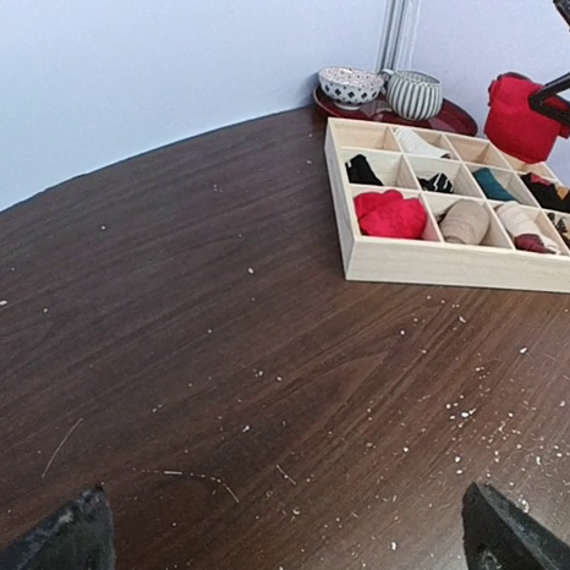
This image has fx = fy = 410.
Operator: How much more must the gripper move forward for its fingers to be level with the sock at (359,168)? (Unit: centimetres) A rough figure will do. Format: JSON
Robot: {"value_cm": 42}
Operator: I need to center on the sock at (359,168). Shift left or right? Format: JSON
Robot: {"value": "right"}
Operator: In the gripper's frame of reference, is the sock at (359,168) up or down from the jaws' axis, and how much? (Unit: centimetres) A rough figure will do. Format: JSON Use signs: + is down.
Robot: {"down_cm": -4}
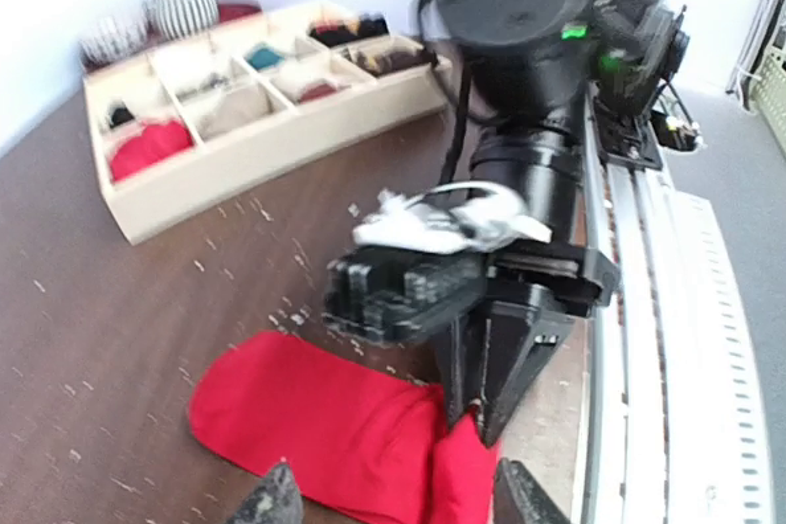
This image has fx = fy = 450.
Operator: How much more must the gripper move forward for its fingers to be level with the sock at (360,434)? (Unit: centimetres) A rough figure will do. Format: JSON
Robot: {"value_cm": 10}
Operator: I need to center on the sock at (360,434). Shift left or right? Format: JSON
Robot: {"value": "left"}
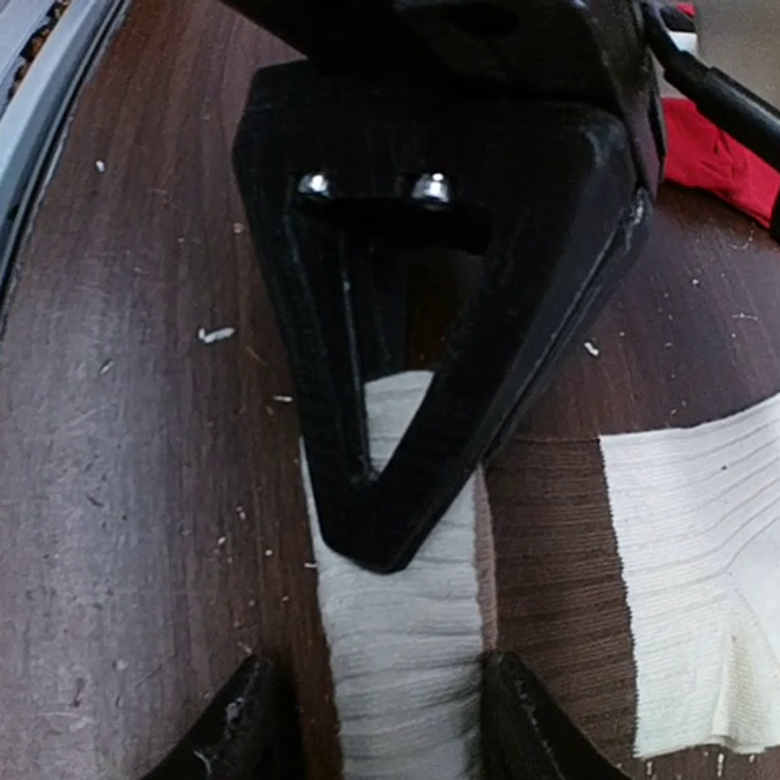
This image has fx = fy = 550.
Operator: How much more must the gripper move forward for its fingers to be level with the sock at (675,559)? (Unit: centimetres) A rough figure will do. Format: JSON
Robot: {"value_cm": 3}
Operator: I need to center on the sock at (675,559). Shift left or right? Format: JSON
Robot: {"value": "right"}
